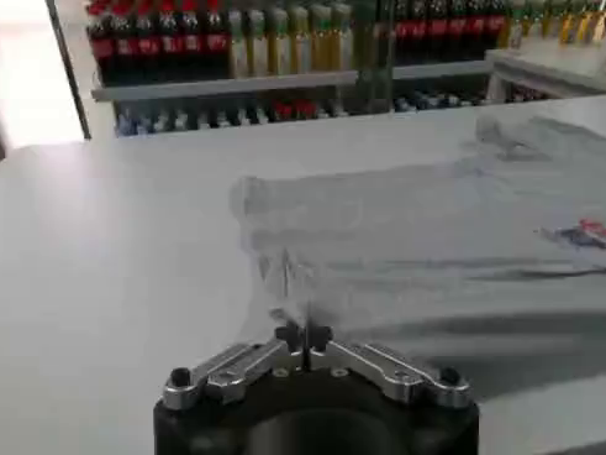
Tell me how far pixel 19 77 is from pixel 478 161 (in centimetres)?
206.2

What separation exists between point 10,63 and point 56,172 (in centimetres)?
170.5

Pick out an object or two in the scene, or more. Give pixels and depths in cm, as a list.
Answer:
- grey shirt (462,236): 36.9 cm

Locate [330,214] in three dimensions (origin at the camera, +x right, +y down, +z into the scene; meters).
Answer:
(0.027, -0.013, 0.414)

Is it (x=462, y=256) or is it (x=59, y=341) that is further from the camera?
(x=462, y=256)

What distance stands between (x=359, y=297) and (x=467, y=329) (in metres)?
0.072

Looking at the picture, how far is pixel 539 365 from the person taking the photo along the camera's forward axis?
25.6cm

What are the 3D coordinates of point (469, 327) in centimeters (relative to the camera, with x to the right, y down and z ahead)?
(10.4, 6.2, 26.0)

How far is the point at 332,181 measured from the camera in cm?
48.3

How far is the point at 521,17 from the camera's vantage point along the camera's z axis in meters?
1.479

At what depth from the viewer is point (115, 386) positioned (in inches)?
9.54

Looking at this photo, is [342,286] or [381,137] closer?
[342,286]

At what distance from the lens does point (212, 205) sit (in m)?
0.444

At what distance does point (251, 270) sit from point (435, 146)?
1.228ft

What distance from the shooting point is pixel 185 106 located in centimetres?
157.8

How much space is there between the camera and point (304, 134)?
25.59 inches

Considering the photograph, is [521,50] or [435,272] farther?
[521,50]

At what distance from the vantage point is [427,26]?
1428 mm
